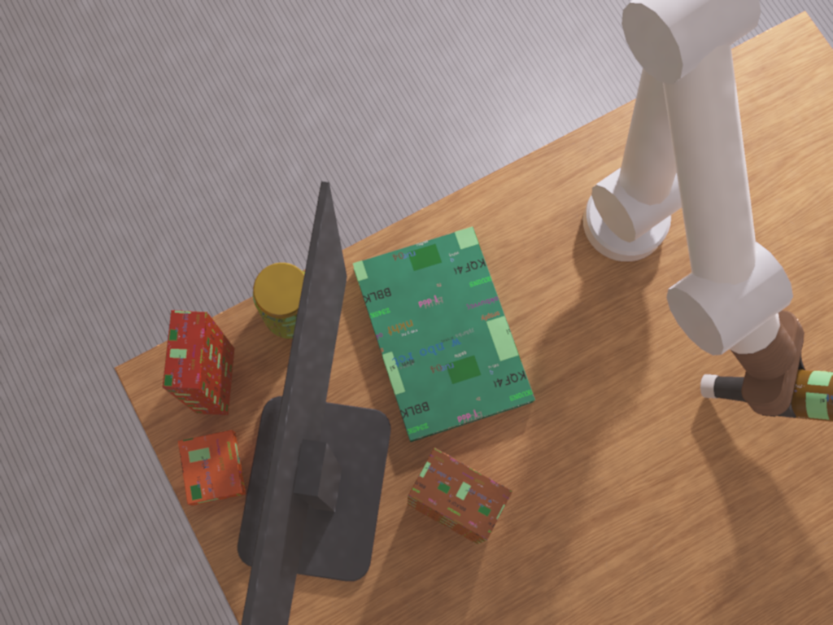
### Give an estimate of the distance between the book @ <442, 334> and the monitor @ <311, 462>.
about 1.2 feet

### The spot at pixel <759, 373> from the box @ <198, 363>, distance?
about 2.1 feet

### What distance separates the book @ <442, 334> from the camera?
about 4.4 feet

